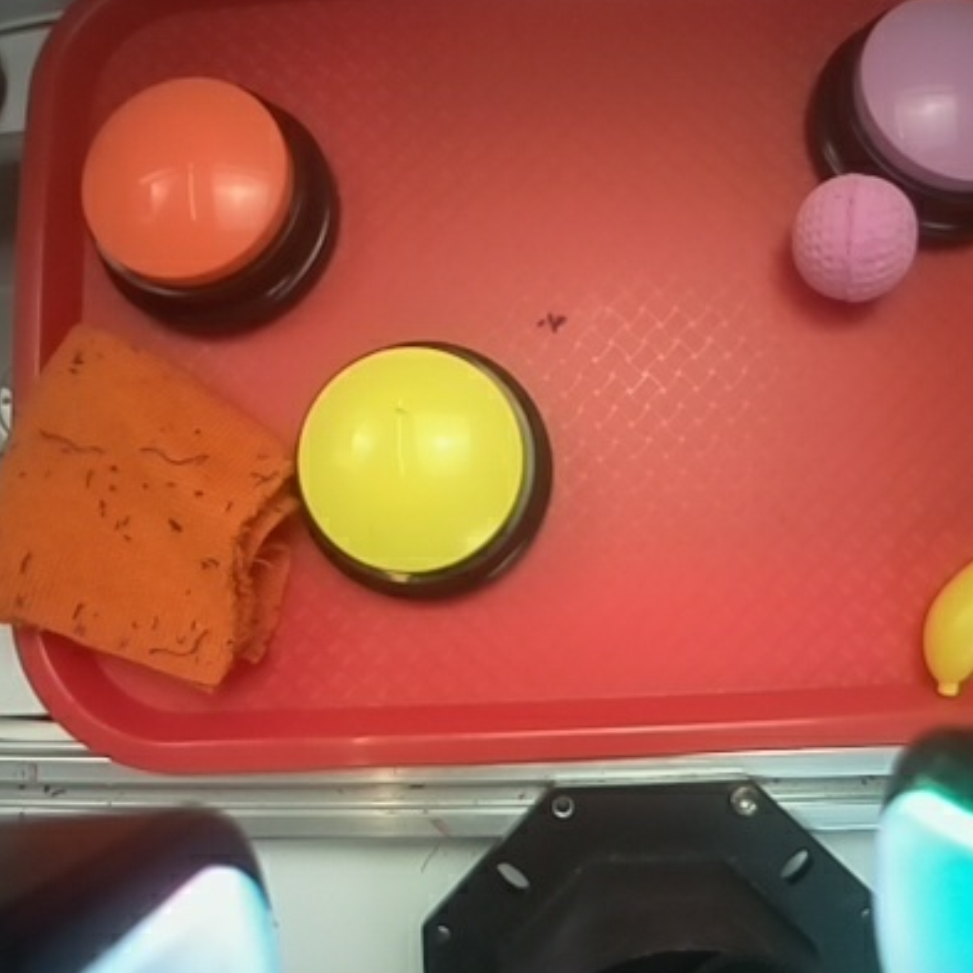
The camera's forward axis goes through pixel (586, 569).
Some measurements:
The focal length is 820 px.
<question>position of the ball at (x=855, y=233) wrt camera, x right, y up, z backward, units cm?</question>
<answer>(8.7, 10.9, -26.0)</answer>
